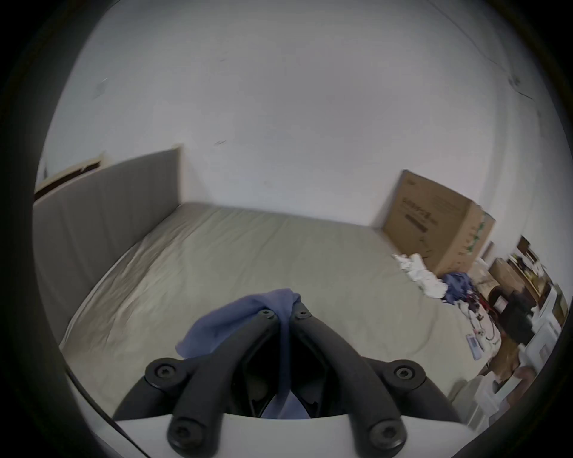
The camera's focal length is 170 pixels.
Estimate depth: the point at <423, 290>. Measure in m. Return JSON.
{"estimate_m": 0.610}

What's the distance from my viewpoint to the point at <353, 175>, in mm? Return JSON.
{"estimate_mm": 1011}

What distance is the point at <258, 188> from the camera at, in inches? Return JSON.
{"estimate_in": 40.6}

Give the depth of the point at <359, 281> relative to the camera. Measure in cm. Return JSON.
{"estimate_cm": 64.0}

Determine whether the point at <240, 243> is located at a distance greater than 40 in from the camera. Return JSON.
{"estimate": false}

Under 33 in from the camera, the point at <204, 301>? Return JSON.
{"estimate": true}

